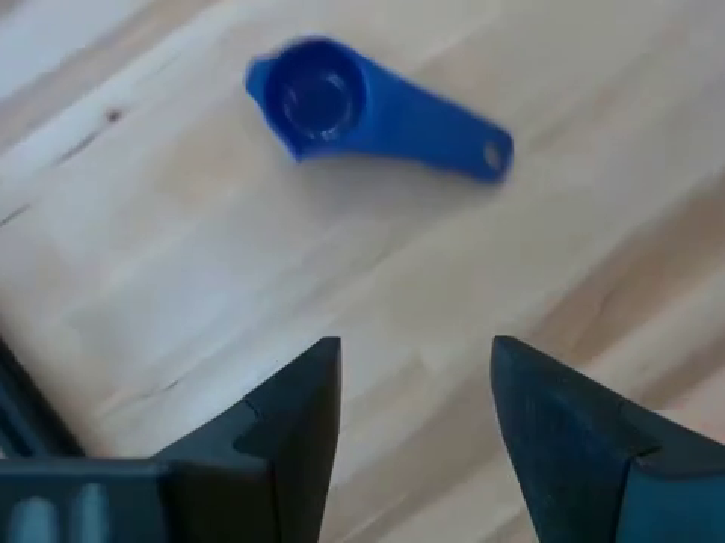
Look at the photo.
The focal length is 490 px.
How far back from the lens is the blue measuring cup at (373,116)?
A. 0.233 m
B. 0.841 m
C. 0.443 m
A. 0.233 m
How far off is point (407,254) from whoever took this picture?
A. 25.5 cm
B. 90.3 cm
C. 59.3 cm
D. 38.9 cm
A. 25.5 cm
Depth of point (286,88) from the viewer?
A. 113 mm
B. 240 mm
B. 240 mm
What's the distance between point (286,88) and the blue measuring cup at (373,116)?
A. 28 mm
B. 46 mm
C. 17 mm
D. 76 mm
B. 46 mm
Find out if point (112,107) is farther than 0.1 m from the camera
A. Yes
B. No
A. Yes
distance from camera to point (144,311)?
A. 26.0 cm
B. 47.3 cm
A. 26.0 cm
